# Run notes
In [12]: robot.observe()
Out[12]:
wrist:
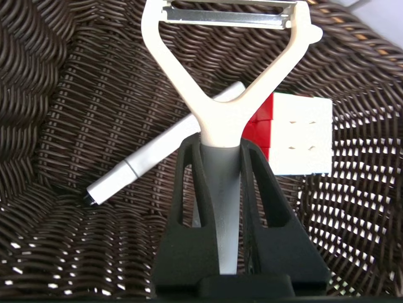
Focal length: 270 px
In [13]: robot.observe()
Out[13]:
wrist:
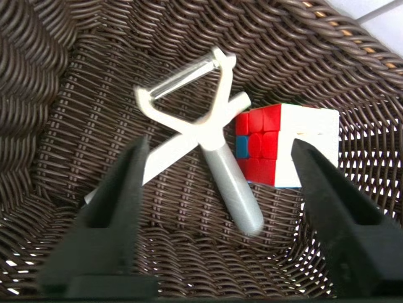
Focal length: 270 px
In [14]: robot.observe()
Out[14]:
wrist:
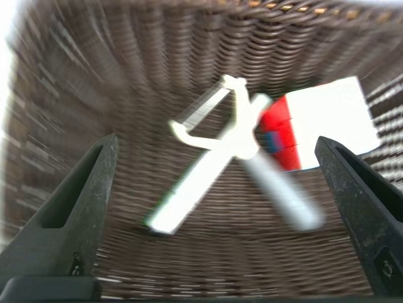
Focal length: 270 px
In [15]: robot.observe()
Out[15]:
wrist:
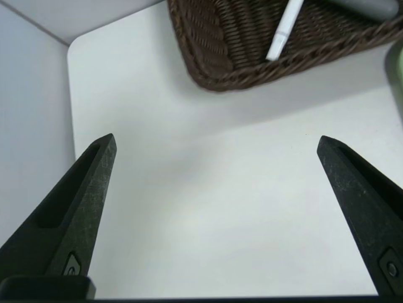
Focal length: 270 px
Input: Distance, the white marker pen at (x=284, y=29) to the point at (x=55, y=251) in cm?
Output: about 31.4 cm
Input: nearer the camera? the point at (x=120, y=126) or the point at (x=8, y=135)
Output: the point at (x=8, y=135)
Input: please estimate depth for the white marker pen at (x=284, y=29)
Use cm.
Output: about 30.3 cm
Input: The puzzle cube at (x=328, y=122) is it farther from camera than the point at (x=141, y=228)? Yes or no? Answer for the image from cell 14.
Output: no
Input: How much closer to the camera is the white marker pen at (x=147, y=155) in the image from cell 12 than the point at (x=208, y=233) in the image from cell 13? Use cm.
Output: 3.5 cm
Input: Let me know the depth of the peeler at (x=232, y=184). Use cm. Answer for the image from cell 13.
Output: about 21.2 cm
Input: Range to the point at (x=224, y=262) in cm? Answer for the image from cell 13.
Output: about 20.6 cm
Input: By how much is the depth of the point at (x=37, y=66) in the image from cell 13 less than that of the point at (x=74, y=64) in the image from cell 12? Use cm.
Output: 3.8 cm
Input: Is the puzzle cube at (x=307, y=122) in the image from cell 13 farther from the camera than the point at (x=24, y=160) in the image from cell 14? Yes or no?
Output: yes
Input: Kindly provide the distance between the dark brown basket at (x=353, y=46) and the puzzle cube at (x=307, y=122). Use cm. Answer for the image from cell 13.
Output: about 5.4 cm
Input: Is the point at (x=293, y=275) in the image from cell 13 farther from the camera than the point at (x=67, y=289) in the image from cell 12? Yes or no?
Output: yes
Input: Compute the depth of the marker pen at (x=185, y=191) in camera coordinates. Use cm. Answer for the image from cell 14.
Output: about 22.2 cm
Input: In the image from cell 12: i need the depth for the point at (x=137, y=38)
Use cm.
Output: about 21.1 cm
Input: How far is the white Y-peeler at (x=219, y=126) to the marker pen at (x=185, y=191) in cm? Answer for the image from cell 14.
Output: about 7.1 cm
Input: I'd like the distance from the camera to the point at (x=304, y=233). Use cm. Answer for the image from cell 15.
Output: about 29.7 cm
